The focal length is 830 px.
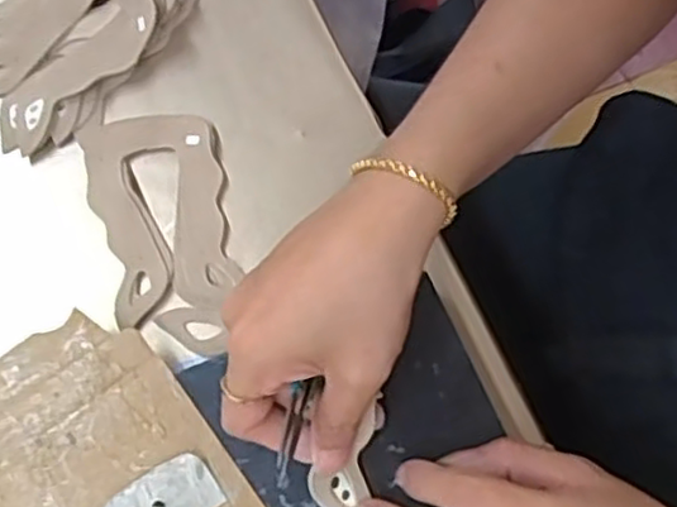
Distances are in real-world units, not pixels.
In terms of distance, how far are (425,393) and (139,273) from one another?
159 mm

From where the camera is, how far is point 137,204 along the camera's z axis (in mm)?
437

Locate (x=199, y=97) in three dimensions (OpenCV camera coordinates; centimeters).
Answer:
(-7.9, -8.8, 46.7)

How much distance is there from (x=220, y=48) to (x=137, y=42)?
4.7 centimetres

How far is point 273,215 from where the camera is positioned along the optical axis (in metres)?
0.443

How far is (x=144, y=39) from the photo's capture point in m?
0.464

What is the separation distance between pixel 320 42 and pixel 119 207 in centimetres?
14.8

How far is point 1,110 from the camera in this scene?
0.469m

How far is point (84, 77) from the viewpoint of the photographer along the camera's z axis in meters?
0.462

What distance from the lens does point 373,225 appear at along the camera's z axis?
324mm

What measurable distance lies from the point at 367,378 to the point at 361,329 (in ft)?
0.068

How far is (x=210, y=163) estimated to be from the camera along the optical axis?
450mm

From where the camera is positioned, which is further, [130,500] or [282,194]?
[282,194]

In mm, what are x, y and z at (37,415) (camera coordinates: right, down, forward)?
(-138, 74, 379)

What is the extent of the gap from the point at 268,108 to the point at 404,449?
0.671 ft

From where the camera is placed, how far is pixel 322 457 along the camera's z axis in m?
0.352

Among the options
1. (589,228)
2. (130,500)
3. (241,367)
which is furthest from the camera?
(589,228)

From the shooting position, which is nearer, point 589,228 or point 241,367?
point 241,367

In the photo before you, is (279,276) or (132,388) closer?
(279,276)

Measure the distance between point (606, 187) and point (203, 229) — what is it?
9.12 inches

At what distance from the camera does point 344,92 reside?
1.526 ft

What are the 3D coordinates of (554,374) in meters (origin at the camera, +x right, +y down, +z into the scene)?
(0.131, 0.074, 0.505)

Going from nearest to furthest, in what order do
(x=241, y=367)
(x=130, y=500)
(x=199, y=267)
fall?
(x=241, y=367) < (x=130, y=500) < (x=199, y=267)
